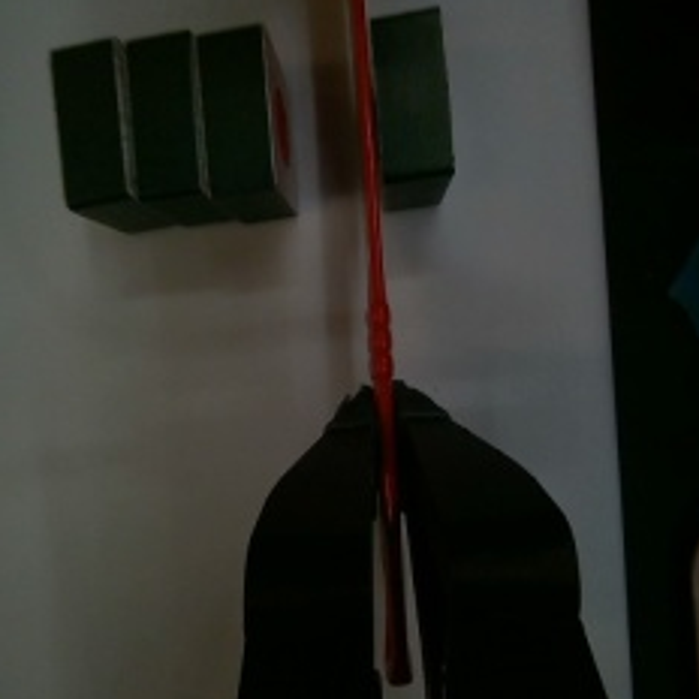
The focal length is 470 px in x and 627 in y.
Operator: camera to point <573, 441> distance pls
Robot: Approx. 18.6 cm.
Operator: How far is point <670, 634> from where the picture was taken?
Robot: Approx. 18.1 cm.
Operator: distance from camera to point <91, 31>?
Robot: Approx. 19.7 cm.
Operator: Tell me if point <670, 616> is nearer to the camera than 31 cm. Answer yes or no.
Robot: Yes.
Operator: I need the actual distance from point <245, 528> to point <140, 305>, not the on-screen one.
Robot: Approx. 8.1 cm.
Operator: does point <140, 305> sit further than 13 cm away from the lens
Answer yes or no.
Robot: Yes.
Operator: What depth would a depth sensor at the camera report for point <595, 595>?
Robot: Approx. 18.4 cm.
